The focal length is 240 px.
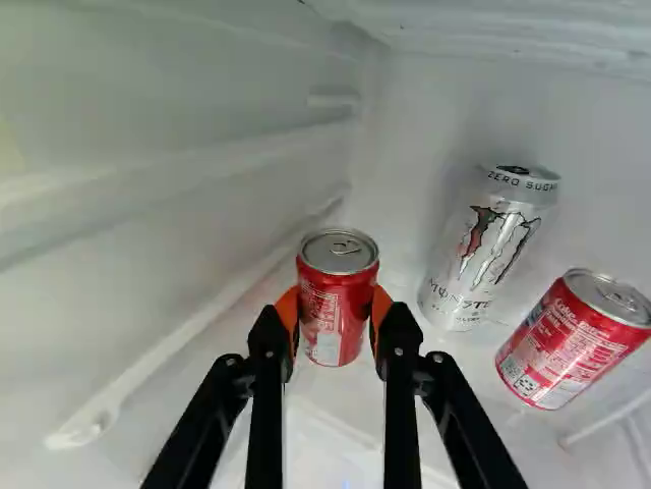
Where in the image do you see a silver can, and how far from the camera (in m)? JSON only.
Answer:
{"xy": [478, 263], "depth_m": 0.193}

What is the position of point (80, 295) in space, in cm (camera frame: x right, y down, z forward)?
(-8.6, 1.4, 8.0)

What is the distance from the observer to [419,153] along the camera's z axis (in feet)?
0.778

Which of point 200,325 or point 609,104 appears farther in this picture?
point 609,104

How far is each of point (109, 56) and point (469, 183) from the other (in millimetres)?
208

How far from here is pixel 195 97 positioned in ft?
0.310

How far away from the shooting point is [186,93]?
0.298ft

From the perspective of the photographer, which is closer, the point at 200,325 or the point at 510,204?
the point at 200,325

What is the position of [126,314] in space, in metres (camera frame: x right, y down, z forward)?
(-0.084, 0.024, 0.097)

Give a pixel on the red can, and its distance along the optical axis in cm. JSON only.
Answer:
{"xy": [326, 343], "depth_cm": 14.5}

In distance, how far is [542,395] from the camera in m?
0.179

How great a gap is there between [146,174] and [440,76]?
0.233m

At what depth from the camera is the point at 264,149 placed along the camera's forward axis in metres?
0.138

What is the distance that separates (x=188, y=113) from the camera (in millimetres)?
94

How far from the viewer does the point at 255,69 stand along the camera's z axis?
0.116 metres

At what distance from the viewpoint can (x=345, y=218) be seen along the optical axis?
29.6 centimetres

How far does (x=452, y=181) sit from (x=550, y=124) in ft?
0.265

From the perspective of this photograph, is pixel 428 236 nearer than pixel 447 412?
No

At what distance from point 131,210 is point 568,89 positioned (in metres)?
0.285
